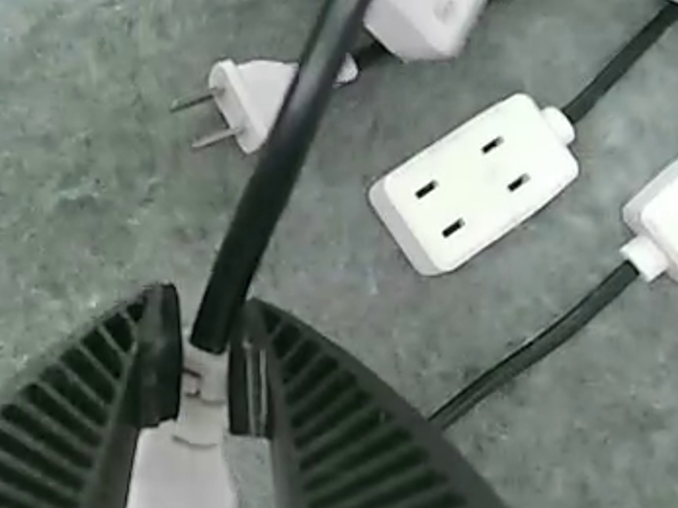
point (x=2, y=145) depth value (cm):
23.0
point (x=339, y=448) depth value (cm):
10.2
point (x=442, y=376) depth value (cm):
25.0
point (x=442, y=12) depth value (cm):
22.5
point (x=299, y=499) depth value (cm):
9.7
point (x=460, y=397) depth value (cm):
24.9
